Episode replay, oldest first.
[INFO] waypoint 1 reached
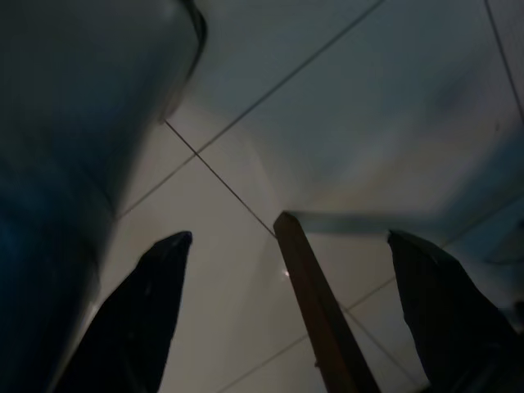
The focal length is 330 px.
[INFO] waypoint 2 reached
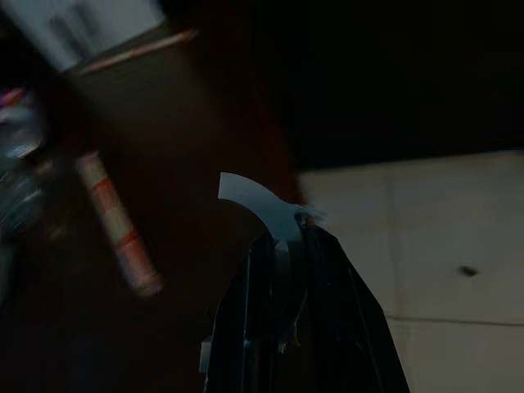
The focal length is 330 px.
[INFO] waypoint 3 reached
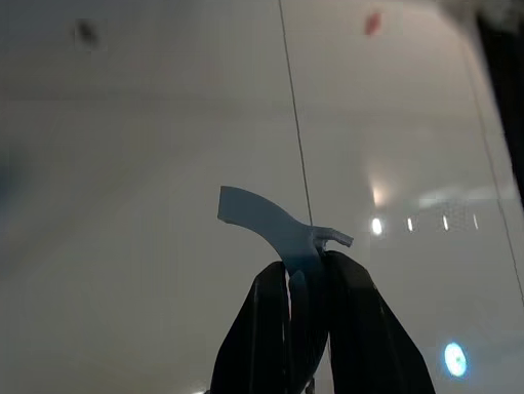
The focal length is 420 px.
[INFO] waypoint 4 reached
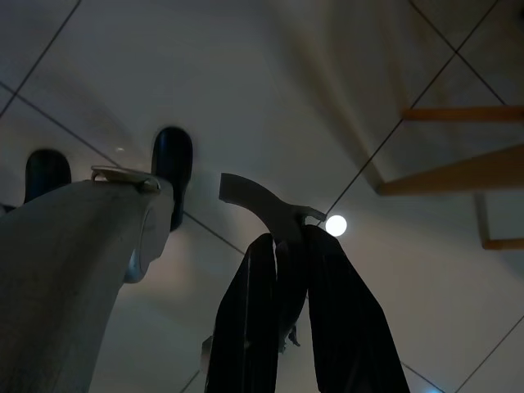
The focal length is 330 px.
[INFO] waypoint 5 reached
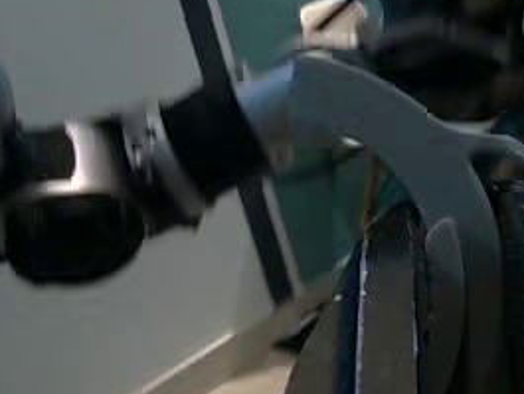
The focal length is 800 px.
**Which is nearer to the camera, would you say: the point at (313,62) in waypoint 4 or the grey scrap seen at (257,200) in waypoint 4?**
The grey scrap seen at (257,200) in waypoint 4

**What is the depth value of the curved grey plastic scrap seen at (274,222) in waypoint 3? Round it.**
11 cm

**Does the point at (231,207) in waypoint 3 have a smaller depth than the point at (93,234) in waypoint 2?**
Yes

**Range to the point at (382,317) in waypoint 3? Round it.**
8 cm

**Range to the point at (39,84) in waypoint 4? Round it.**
58 cm

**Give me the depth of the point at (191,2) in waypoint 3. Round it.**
91 cm

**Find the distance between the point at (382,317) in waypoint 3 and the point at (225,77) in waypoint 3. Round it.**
85 cm

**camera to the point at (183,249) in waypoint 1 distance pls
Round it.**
10 cm

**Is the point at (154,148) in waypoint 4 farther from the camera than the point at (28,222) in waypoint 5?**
Yes

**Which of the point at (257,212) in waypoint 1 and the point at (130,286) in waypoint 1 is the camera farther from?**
The point at (257,212) in waypoint 1

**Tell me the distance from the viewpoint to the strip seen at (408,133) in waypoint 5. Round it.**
10 cm

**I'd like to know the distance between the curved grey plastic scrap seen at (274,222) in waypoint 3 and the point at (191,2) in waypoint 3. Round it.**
92 cm

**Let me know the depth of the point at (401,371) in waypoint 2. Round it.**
6 cm

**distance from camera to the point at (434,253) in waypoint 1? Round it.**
9 cm

